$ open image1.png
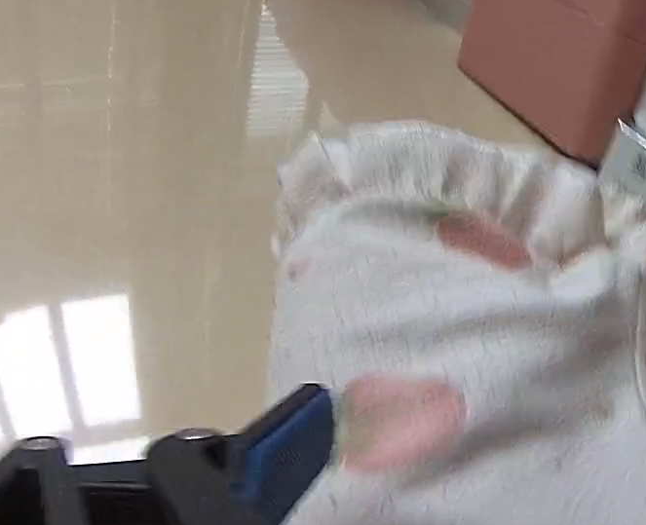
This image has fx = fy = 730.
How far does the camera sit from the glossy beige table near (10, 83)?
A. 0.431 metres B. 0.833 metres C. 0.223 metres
A
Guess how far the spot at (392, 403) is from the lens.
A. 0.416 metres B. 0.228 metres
B
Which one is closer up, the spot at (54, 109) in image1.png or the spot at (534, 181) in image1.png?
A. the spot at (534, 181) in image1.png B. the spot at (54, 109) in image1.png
A
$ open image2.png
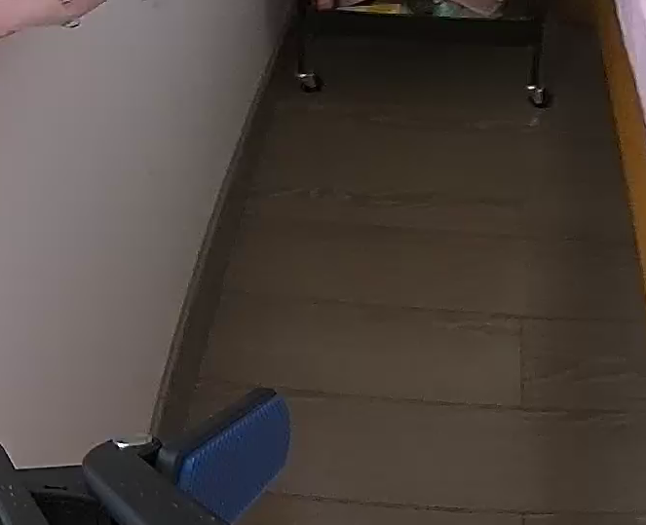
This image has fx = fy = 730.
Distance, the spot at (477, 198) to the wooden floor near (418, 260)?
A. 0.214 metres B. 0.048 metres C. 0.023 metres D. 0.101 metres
A
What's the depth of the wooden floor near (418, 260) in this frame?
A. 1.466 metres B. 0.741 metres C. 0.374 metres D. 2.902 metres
A
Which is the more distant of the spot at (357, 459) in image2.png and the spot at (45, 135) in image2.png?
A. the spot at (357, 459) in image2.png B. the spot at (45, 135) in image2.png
A
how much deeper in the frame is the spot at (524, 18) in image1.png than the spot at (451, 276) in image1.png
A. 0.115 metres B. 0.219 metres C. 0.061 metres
B
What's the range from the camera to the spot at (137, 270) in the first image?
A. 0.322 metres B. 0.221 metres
A
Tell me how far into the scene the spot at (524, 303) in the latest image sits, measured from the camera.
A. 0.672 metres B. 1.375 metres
B
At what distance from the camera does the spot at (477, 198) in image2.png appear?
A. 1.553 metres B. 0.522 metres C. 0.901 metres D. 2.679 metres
A
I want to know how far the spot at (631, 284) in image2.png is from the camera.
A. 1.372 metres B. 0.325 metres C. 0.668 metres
A
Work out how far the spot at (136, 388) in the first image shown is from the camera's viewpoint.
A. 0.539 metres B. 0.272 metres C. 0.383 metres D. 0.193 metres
B
